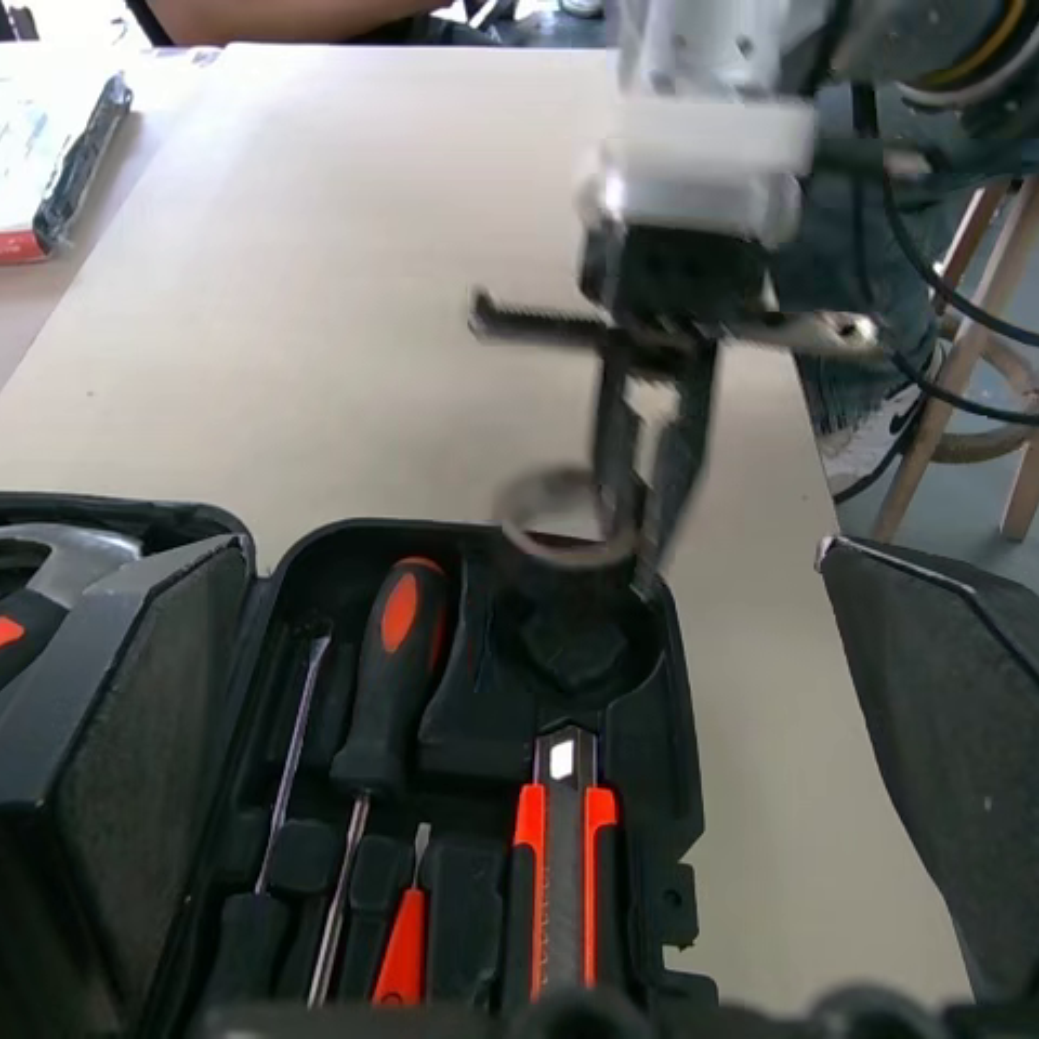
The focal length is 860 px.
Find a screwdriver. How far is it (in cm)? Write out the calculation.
Pixel: (403, 643)
Edges: (332, 772), (403, 790)
Span in pixels = √((403 − 332)² + (790 − 772)²) = 73 px
Actual span ≈ 2.1 cm
Depth = focal length × actual span / span in pixels = 860 × 2.1 / 73 = 24.7 cm
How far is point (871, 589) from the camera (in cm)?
9.2
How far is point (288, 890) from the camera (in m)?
0.223
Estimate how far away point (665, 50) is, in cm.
22.4
